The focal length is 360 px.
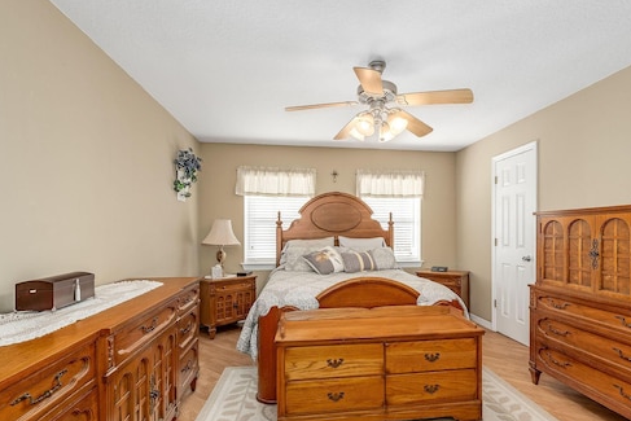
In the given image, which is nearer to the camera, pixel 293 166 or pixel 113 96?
pixel 113 96

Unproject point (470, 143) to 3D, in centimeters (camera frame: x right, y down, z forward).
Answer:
(221, -94, 489)

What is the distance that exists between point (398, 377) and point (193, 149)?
12.8ft

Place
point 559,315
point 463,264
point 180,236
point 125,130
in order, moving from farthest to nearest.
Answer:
point 463,264 → point 180,236 → point 125,130 → point 559,315

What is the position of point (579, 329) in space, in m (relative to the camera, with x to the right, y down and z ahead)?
(1.90, 0.85, 2.32)

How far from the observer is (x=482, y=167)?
15.3 ft

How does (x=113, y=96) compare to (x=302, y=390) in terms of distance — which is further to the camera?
(x=113, y=96)

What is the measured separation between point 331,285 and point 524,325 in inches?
96.2

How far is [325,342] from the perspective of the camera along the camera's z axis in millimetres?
2212

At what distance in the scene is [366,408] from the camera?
2195mm

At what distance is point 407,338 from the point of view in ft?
7.35

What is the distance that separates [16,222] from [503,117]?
165 inches

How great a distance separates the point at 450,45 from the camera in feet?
7.88

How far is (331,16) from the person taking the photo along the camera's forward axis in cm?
214

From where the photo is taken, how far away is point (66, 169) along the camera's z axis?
227cm

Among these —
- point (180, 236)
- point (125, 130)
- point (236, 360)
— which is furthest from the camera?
point (180, 236)

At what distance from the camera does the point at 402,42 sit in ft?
7.78

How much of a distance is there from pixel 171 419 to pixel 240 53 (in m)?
2.51

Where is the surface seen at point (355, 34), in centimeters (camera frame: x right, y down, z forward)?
(27, -111, 231)

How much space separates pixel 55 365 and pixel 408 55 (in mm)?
2573

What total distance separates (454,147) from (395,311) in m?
3.33

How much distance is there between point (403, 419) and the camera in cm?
219

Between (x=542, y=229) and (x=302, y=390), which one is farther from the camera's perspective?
(x=542, y=229)
